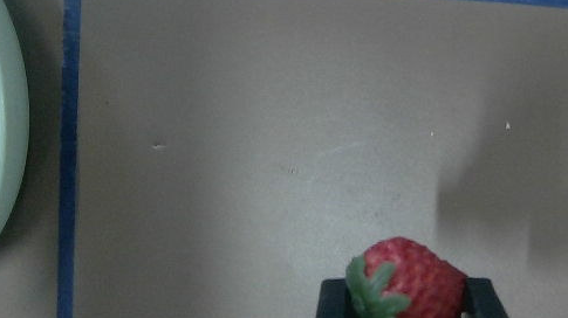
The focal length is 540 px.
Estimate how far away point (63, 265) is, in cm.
25.1
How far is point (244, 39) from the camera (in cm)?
20.6
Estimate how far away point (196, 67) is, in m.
0.215
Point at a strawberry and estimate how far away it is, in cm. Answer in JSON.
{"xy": [405, 291], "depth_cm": 14.0}
